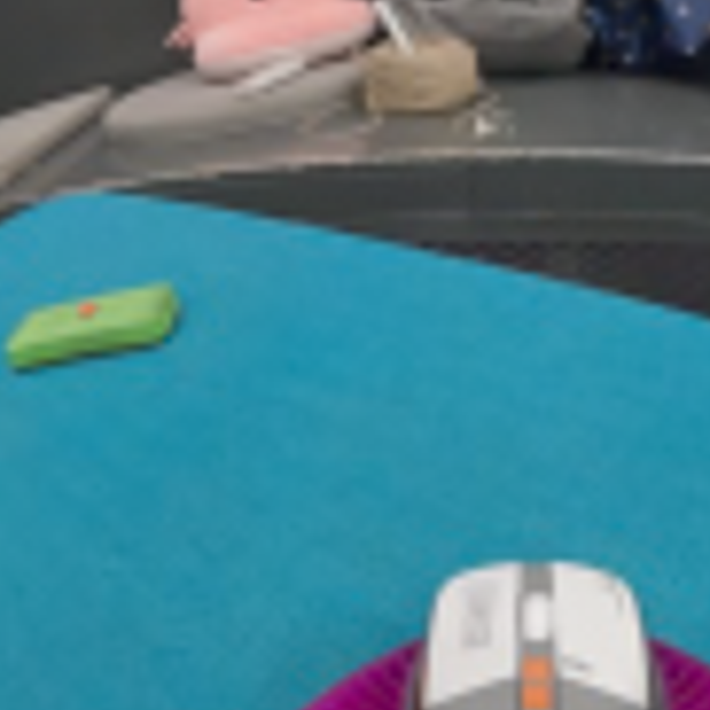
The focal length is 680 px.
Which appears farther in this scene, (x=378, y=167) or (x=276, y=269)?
(x=378, y=167)

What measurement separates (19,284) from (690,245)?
0.621 meters

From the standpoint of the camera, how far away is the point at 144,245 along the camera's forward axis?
532 millimetres

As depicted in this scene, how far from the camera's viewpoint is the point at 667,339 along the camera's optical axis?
12.88 inches

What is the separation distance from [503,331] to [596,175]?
336 millimetres

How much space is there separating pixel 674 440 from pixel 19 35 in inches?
57.86

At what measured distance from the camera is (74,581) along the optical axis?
245mm

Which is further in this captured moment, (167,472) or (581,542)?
(167,472)

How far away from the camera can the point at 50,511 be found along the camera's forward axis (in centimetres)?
28.2

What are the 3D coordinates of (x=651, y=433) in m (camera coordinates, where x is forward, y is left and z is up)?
(0.266, -0.123, -0.033)

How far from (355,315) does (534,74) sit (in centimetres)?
75.4

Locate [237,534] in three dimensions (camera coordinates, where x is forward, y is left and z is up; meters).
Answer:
(0.255, 0.047, -0.067)

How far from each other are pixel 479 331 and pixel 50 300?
1.047ft

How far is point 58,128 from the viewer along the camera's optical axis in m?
0.968

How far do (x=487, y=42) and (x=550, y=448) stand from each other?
777mm

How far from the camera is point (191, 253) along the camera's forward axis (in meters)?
0.503

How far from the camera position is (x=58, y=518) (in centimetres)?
27.7

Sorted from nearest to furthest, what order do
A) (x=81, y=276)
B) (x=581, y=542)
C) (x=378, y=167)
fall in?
(x=581, y=542), (x=81, y=276), (x=378, y=167)

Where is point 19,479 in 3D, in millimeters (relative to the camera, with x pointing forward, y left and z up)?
(303, 170, -56)

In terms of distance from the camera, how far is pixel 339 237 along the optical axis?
0.490 m

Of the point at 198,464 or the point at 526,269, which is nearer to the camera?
the point at 198,464

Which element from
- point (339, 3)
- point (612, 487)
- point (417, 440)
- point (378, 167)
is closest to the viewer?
point (612, 487)

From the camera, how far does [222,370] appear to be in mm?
356
